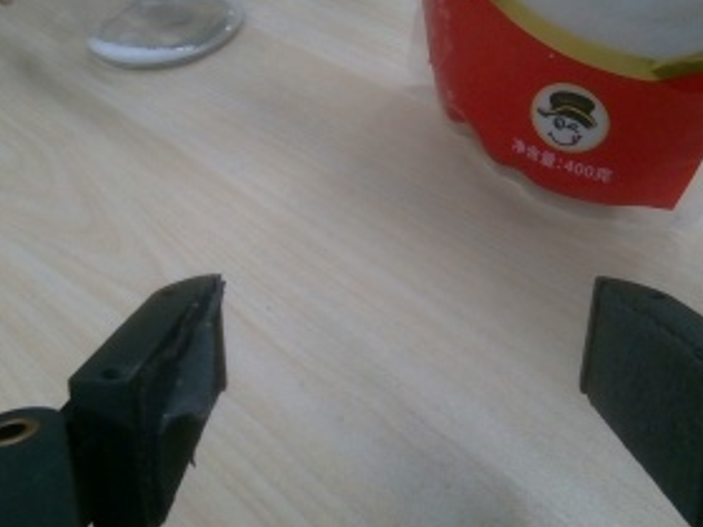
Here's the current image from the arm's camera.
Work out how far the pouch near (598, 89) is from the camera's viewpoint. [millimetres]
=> Approx. 145 millimetres
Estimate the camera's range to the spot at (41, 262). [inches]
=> Approx. 7.4 inches
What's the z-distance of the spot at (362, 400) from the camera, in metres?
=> Approx. 0.149 metres
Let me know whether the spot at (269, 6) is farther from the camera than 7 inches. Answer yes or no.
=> Yes
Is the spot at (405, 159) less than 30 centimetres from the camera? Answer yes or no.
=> Yes
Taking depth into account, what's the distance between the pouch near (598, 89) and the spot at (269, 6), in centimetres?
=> Approx. 19.2 centimetres
